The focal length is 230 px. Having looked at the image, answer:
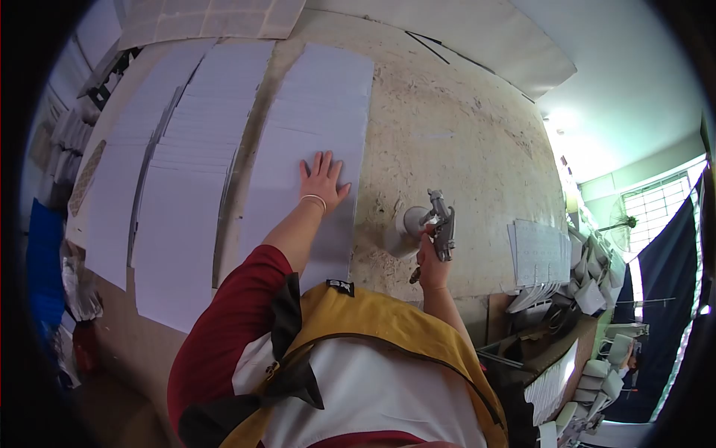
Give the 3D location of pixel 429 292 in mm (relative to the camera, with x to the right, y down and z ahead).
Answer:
(116, 141, 417)

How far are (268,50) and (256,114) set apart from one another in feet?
0.968

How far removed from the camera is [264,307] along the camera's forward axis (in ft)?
0.649

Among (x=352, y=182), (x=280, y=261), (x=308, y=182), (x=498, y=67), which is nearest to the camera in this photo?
(x=280, y=261)

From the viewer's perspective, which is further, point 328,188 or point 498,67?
point 498,67

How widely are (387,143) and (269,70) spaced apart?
0.482 m

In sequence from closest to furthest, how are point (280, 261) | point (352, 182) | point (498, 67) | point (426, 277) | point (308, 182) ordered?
1. point (280, 261)
2. point (426, 277)
3. point (308, 182)
4. point (352, 182)
5. point (498, 67)

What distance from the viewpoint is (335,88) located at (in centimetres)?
61.4

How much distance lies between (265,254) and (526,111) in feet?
4.962

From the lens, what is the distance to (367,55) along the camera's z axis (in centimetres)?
73.2

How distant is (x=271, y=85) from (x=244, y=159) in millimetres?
267

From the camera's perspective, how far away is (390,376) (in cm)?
19.2

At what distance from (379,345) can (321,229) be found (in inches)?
12.65

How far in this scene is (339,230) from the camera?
51.9 cm

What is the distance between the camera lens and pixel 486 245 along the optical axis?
2.353ft

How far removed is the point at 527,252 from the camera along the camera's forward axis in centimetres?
76.1

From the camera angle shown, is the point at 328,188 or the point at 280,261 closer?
the point at 280,261

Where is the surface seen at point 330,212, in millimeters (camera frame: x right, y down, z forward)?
(-87, -16, 512)

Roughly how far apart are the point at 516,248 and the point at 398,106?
2.255 ft

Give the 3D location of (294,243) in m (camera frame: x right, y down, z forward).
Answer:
(-0.128, 0.041, 0.381)

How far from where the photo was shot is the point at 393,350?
224 mm

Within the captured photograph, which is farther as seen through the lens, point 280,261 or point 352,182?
point 352,182

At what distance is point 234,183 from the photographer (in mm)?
507
